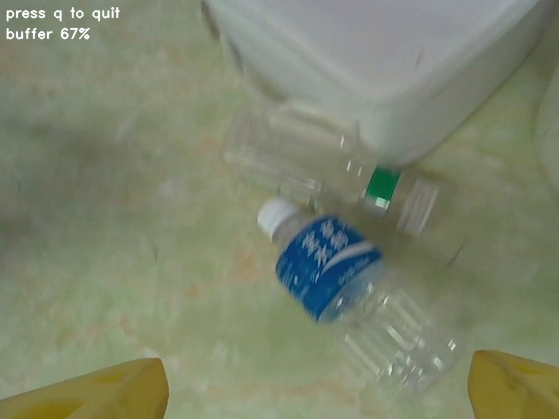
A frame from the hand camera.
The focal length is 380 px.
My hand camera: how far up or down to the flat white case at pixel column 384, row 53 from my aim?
In the end effector frame, the vertical misalignment between the approach axis and the flat white case at pixel column 384, row 53 is 7.3 cm up.
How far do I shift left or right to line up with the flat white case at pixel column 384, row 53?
The side offset from the fingertips to the flat white case at pixel column 384, row 53 works out to 4.7 cm right.
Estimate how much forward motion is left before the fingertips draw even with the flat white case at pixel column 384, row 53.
In the pointing direction, the distance still to close between the jaws and the flat white case at pixel column 384, row 53 is 20.0 cm.
